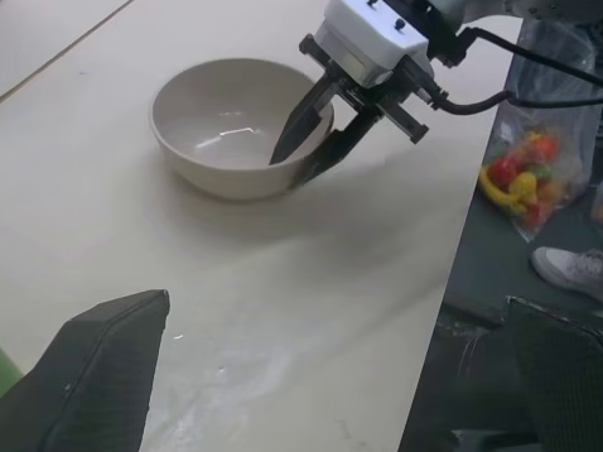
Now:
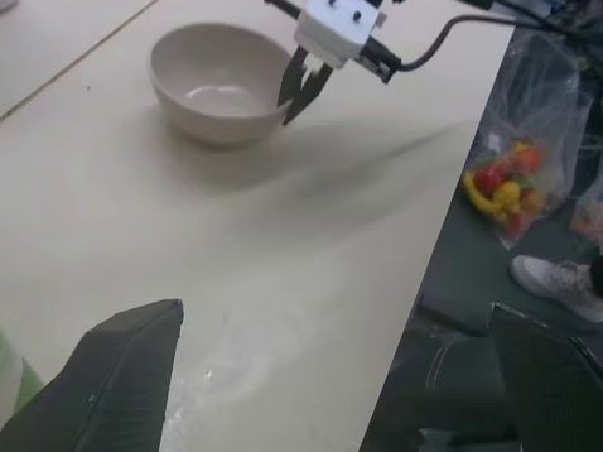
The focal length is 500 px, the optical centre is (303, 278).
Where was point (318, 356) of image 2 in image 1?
[345, 343]
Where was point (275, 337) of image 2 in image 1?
[295, 325]
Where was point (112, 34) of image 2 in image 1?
[106, 21]
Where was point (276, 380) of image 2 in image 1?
[299, 372]
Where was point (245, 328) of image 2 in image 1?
[261, 316]
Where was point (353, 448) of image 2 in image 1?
[391, 445]
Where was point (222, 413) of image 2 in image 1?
[240, 411]
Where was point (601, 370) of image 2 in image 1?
on the gripper
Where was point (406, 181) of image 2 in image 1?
[428, 153]
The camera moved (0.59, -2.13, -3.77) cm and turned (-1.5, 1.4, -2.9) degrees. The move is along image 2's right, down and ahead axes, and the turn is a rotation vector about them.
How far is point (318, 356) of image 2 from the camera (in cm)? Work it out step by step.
Same point in image 1: (345, 343)
Lens distortion: small
Corrected for the turn = (345, 343) rotated by (1.5, -1.4, 2.9) degrees = (330, 331)
Shift in y = 331 − 356 = -25 px
Pixels from centre = 331 − 278 = 53 px
Depth = (focal length × move down − pixels from centre × move ahead) / shift = (500 × (-2.13) − 53 × (-3.77)) / (-25) = (-1065 − (-199.81)) / (-25) = -865.19 / (-25) = 34.6 cm
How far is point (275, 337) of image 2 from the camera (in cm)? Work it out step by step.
Same point in image 1: (295, 325)
Lens distortion: small
Corrected for the turn = (295, 325) rotated by (1.5, -1.4, 2.9) degrees = (281, 311)
Shift in y = 311 − 337 = -26 px
Pixels from centre = 311 − 278 = 33 px
Depth = (focal length × move down − pixels from centre × move ahead) / shift = (500 × (-2.13) − 33 × (-3.77)) / (-26) = (-1065 − (-124.41)) / (-26) = -940.59 / (-26) = 36.2 cm
